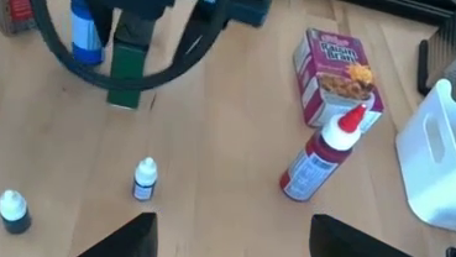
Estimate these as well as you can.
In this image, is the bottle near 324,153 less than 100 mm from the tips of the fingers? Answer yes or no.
No.
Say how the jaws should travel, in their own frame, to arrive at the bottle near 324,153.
Right by 90 mm, down by 53 mm, forward by 216 mm.
